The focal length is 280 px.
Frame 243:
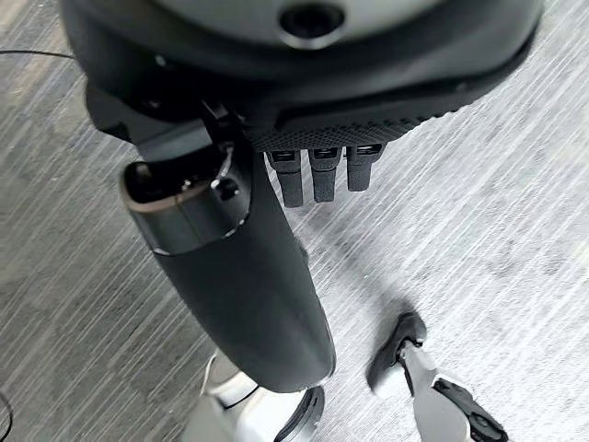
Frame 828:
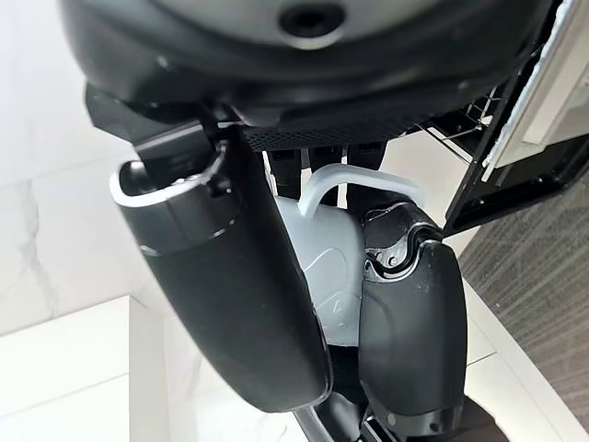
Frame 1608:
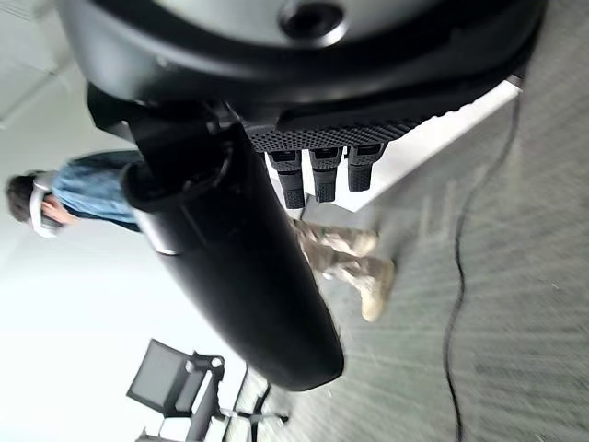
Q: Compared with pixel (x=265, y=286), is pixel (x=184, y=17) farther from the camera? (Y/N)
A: N.
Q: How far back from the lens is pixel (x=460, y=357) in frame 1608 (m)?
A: Around 0.741 meters.
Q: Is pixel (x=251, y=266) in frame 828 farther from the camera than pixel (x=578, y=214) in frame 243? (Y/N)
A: N.
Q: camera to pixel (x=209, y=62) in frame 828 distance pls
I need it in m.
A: Around 0.045 meters.
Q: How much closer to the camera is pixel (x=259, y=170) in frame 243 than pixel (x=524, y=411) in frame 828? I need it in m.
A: 0.824 meters.
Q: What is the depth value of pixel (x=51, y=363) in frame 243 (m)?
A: Around 0.606 meters.
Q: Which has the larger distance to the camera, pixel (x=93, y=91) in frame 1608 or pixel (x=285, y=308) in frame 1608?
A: Pixel (x=285, y=308) in frame 1608.
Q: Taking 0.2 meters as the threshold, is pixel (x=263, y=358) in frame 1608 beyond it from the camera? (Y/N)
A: N.
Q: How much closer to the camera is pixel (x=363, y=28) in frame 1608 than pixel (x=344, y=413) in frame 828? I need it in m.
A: 0.105 meters.
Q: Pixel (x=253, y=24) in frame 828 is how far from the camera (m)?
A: Around 0.041 meters.
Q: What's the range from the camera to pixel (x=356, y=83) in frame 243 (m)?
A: Around 0.051 meters.
